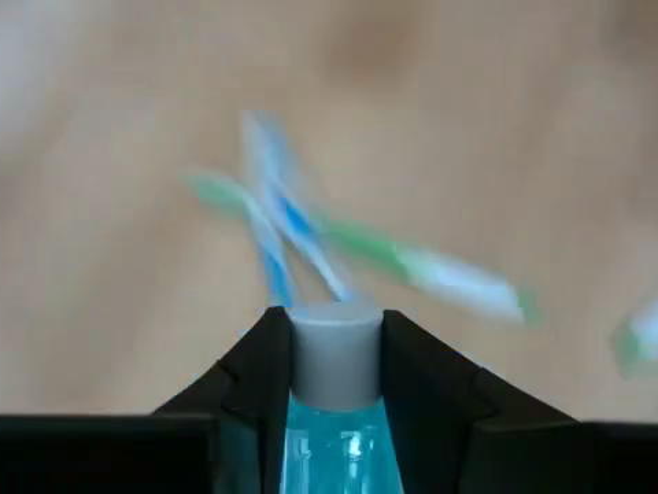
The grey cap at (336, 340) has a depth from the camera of 0.096 m.
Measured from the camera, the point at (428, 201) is 0.249 m away.
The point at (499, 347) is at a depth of 0.228 m.
